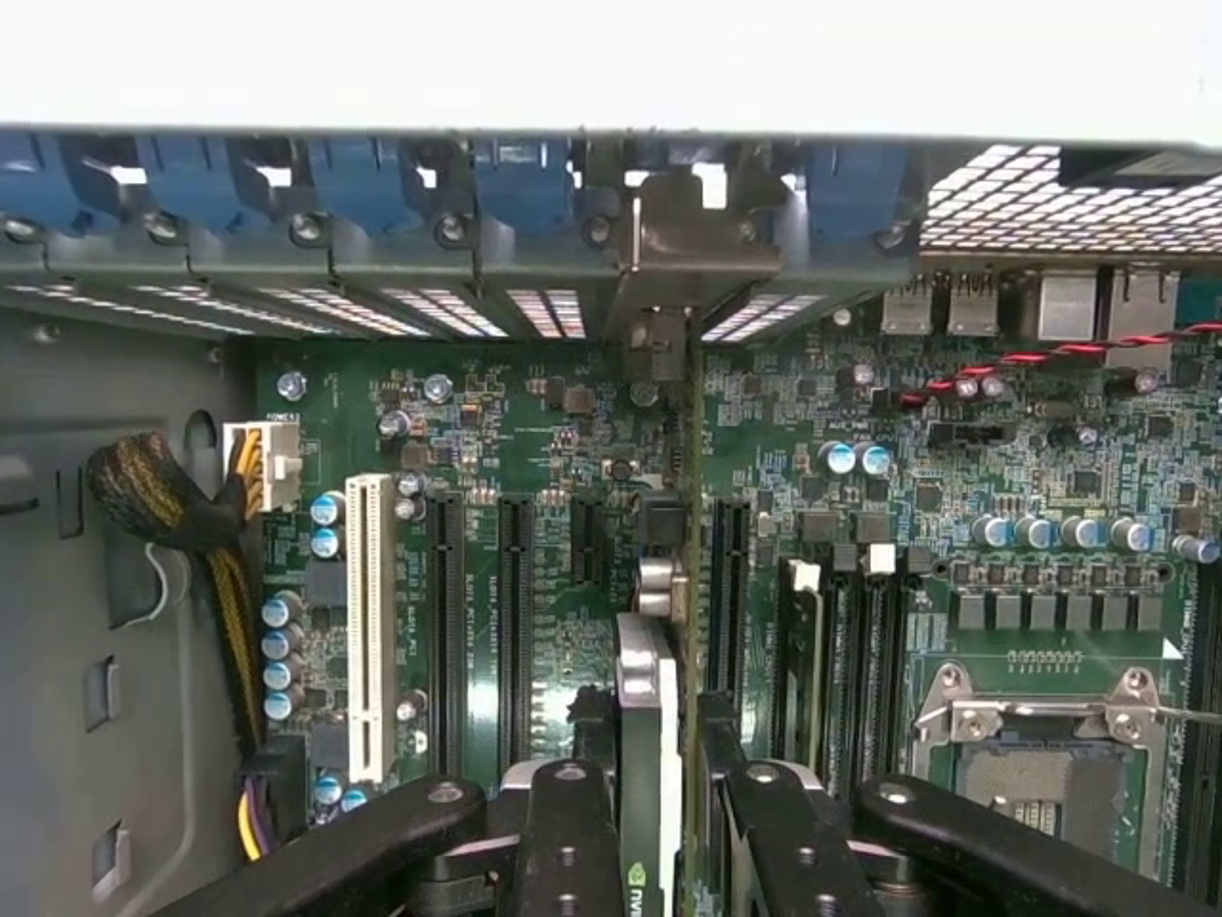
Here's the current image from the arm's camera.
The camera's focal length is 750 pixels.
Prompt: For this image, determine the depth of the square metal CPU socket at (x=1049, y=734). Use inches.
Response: About 8.7 in from the camera.

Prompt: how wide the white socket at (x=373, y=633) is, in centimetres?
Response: Probably around 1.3 cm.

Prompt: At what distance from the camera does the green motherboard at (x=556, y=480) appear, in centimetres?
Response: I'd estimate 21.7 cm.

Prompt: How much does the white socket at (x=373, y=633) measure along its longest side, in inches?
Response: I'd guess 3.4 in.

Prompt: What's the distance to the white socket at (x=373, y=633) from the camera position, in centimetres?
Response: The depth is 21.0 cm.

